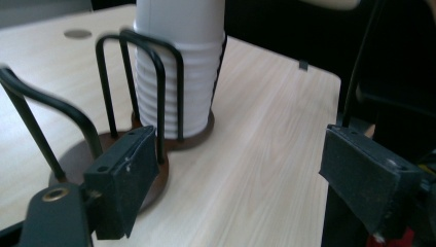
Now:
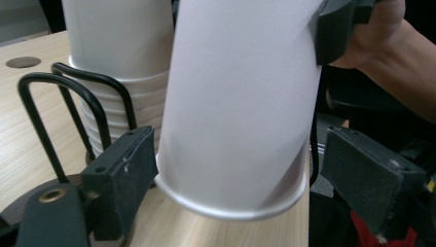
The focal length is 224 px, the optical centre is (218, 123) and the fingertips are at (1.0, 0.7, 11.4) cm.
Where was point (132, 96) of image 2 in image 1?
[185, 62]
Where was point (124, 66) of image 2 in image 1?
[183, 32]
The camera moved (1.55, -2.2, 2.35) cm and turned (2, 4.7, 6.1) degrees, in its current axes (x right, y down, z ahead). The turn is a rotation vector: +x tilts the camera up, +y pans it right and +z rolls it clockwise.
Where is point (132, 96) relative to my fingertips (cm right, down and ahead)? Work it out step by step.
Match in image 1: (185, 62)
Lens distortion: small
With the camera's turn undone = (185, 62) rotated by (-2, -4.7, -6.1) degrees = (160, 74)
Shift in x = 160 - 132 = 28 px
Pixels from centre = 160 - 218 = -58 px
Depth = (focal length * move right - pixels from centre * move ahead) / shift = (224 * 1.55 - (-58) * 2.35) / 28 = (347.2 - (-136.3)) / 28 = 483.5 / 28 = 17.3 cm
Right of the camera = (x - centre x) * depth / focal length = (132 - 218) * 17.3 / 224 = -6.6 cm
Down from the camera = (y - centre y) * depth / focal length = (96 - 123) * 17.3 / 224 = -2.1 cm
From the fingertips = (right, down, depth) - fingertips = (-6.6, -2.1, 17.3) - (1.0, 0.7, 11.4) = (-7.6, -2.8, 5.9) cm
Would the fingertips close on that exact spot? no
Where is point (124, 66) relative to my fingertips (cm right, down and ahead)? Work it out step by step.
Match in image 1: (183, 32)
Lens distortion: small
With the camera's turn undone = (183, 32) rotated by (-2, -4.7, -6.1) degrees = (155, 45)
Shift in x = 155 - 124 = 31 px
Pixels from centre = 155 - 218 = -63 px
Depth = (focal length * move right - pixels from centre * move ahead) / shift = (224 * 1.55 - (-63) * 2.35) / 31 = (347.2 - (-148.05)) / 31 = 495.25 / 31 = 16.0 cm
Right of the camera = (x - centre x) * depth / focal length = (124 - 218) * 16.0 / 224 = -6.7 cm
Down from the camera = (y - centre y) * depth / focal length = (66 - 123) * 16.0 / 224 = -4.1 cm
From the fingertips = (right, down, depth) - fingertips = (-6.7, -4.1, 16.0) - (1.0, 0.7, 11.4) = (-7.7, -4.8, 4.6) cm
Would the fingertips close on that exact spot? no
